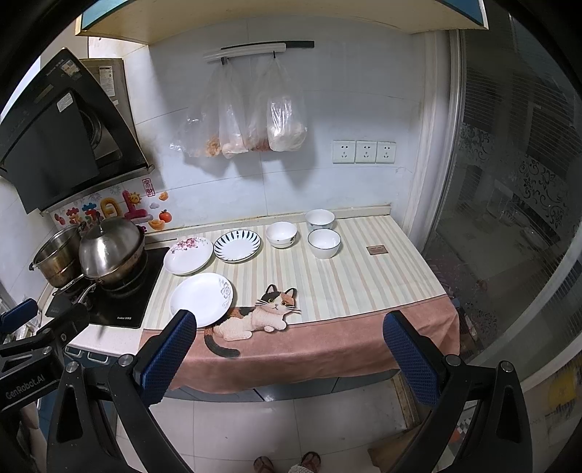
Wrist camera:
Prompt: Any idea how wide the blue-striped plate at (237, 245) is? Tell me briefly.
Response: 18.0 cm

Prompt: Find the distance between the blue-striped plate at (237, 245) and the white bowl at (324, 240). Tell me briefly.
Response: 32.8 cm or so.

Prompt: From the camera's point of view, which is nearer: the blue-striped plate at (237, 245) or the black cooktop at (126, 312)? Tell me briefly.
Response: Closer: the black cooktop

